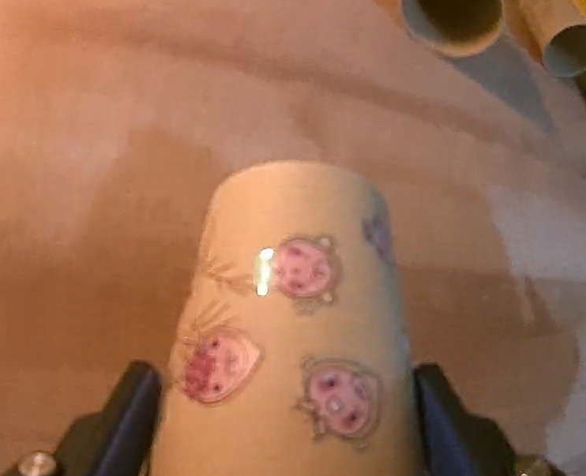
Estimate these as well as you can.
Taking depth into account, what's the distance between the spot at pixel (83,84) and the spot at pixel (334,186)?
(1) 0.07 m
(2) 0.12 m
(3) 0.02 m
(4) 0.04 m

2

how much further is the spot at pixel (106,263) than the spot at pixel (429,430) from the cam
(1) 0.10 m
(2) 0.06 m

2

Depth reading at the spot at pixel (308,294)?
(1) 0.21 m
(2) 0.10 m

2

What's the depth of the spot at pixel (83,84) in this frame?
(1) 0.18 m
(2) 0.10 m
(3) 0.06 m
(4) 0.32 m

1

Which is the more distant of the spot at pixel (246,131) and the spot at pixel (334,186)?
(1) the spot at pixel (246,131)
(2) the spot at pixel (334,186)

1

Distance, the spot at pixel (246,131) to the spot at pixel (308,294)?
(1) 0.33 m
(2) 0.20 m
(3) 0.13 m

3

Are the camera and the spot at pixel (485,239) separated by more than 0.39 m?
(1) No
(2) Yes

1

